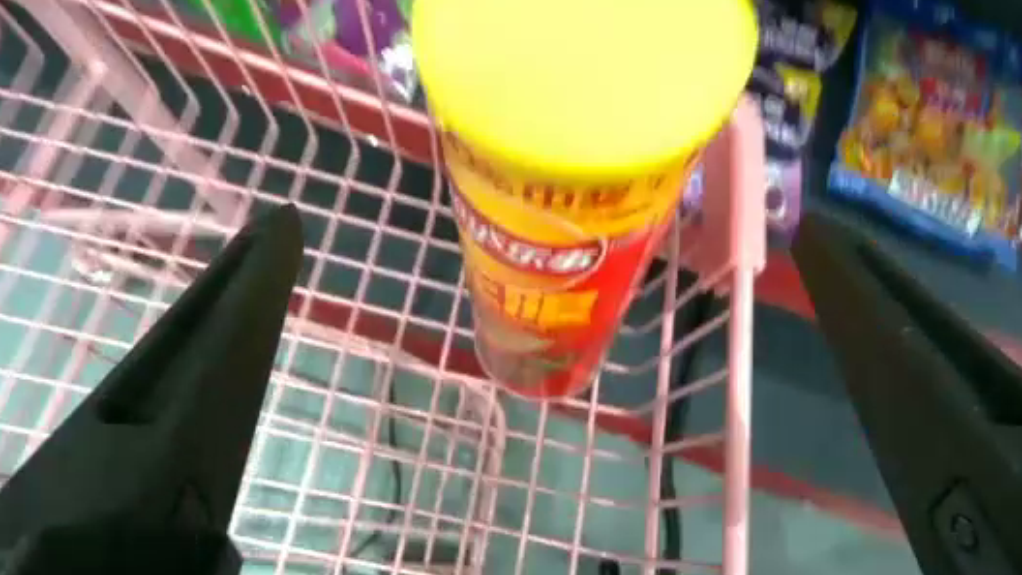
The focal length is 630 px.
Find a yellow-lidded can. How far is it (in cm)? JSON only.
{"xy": [585, 31], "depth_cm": 13.4}
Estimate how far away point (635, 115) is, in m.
0.128
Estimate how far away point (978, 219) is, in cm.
48.0
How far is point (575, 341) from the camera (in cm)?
21.4
